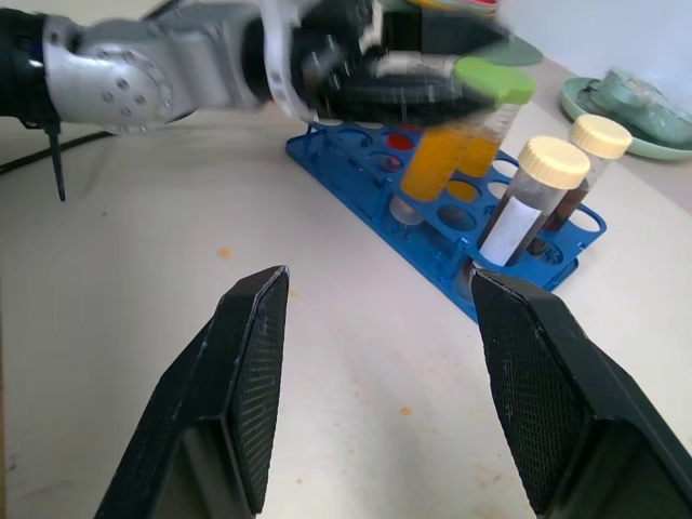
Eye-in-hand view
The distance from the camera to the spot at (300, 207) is 327 mm.
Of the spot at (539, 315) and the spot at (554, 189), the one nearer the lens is the spot at (539, 315).
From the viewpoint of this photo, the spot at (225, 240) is 285 mm away.
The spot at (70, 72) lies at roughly 223 mm from the camera.
